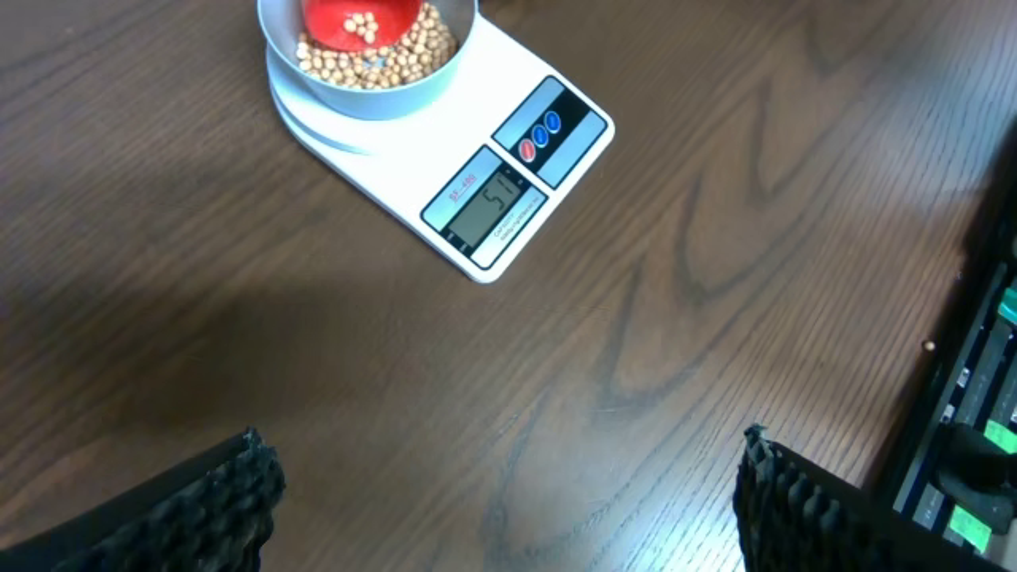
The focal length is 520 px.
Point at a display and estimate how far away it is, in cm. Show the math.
Pixel: (479, 216)
Endpoints: (460, 237), (511, 179)
Apparent size = sqrt((511 - 460)^2 + (237 - 179)^2) = 77 px
Real size: about 5.2 cm
Distance from the camera = focal length * real size / apparent size = 520 * 5.2 / 77 = 35.1 cm
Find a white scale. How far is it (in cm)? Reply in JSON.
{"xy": [471, 166], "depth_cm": 33.5}
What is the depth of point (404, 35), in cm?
31.8
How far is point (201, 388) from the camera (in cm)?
29.8
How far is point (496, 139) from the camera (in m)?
0.34
